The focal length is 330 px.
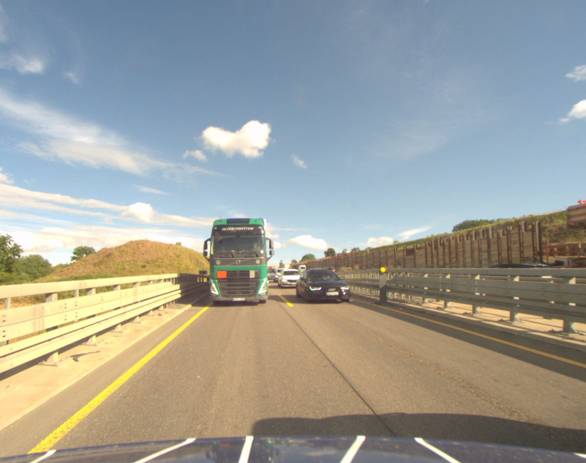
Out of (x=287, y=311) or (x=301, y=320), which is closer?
(x=301, y=320)

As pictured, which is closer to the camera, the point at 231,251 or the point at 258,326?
the point at 258,326

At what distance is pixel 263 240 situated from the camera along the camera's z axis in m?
14.2

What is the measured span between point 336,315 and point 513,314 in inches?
185

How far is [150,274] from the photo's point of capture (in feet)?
241

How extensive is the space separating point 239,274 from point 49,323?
8.73m

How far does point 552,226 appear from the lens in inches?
2530

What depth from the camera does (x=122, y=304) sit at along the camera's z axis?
7070mm

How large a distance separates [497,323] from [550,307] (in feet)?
6.10

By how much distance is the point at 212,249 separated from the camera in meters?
13.0

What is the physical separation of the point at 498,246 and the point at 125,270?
7282 cm

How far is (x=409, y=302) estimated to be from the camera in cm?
1351

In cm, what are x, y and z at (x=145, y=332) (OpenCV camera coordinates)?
(-383, 258, 786)

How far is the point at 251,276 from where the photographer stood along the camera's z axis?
13530mm

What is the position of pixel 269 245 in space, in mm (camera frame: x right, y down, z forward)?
(-1108, 621, 14298)

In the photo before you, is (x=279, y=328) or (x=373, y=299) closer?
(x=279, y=328)

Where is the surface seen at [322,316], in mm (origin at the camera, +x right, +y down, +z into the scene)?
(916, 2813, 10889)

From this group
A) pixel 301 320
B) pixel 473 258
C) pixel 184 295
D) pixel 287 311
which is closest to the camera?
pixel 301 320

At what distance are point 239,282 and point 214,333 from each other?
16.5 feet

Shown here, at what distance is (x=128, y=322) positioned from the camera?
728cm

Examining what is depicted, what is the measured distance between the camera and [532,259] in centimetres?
2894

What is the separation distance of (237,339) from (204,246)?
672 centimetres

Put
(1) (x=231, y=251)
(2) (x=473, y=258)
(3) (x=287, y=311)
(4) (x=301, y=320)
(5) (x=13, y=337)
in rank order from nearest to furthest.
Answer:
(5) (x=13, y=337) → (4) (x=301, y=320) → (3) (x=287, y=311) → (1) (x=231, y=251) → (2) (x=473, y=258)
